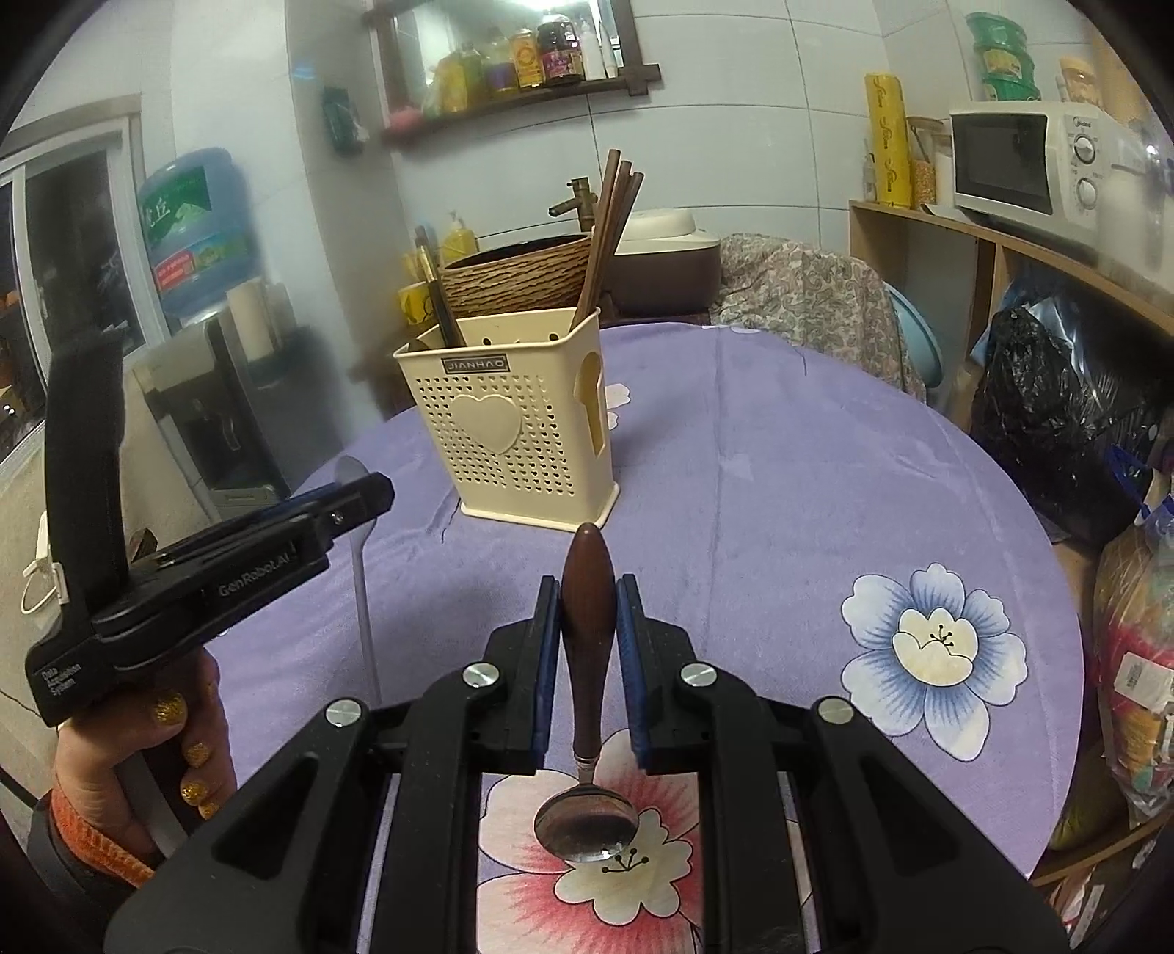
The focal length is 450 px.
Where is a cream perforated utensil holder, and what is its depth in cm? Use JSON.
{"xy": [507, 434], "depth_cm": 30.6}
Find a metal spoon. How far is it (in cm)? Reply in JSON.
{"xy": [588, 588], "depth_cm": 11.4}
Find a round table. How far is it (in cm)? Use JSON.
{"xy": [808, 456], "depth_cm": 36.5}
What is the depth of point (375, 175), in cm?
93.3
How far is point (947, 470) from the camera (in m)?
0.308
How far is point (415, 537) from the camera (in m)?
0.366
